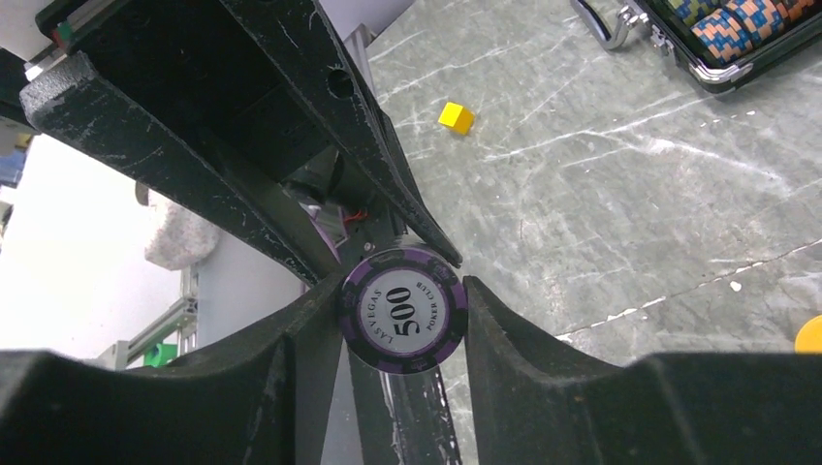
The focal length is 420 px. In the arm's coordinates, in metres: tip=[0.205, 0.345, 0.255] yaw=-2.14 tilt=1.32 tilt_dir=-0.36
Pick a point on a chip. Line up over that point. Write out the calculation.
Chip: pixel (403, 299)
Spot straight below the gripper: (610, 344)
Error right in the picture ~ 0.012 m (measured parallel to the ground, though from here the point appears left of the landing spot)
Error up in the picture ~ -0.010 m (measured parallel to the ground, though from here the point appears above the landing spot)
Picture right, in the arm's axes = (cos(yaw), sin(yaw)) = (cos(-2.14), sin(-2.14)) = (-0.539, -0.842)
Picture up, in the arm's axes = (-sin(yaw), cos(yaw)) = (0.842, -0.539)
Move = error right * picture right + error up * picture up = 0.012 * (-0.539, -0.842) + (-0.010) * (0.842, -0.539) = (-0.015, -0.005) m
New position = tip + move = (0.205, 0.345) + (-0.015, -0.005) = (0.190, 0.340) m
Distance to move = sqrt((-0.015)**2 + (-0.005)**2) = 0.016 m
Lined up already (within 0.02 m)? 0.016 < 0.02, so yes
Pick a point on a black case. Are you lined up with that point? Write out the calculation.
Black case: pixel (720, 77)
Spot straight below the gripper: (610, 344)
Error right in the picture ~ 0.114 m
Error up in the picture ~ 0.168 m
Picture right, in the arm's axes = (cos(yaw), sin(yaw)) = (cos(-2.14), sin(-2.14)) = (-0.539, -0.842)
Picture up, in the arm's axes = (-sin(yaw), cos(yaw)) = (0.842, -0.539)
Move = error right * picture right + error up * picture up = 0.114 * (-0.539, -0.842) + 0.168 * (0.842, -0.539) = (0.080, -0.187) m
New position = tip + move = (0.205, 0.345) + (0.080, -0.187) = (0.285, 0.158) m
Distance to move = sqrt(0.080**2 + (-0.187)**2) = 0.203 m
Lined up (within 0.02 m)? 0.203 >= 0.02, so no
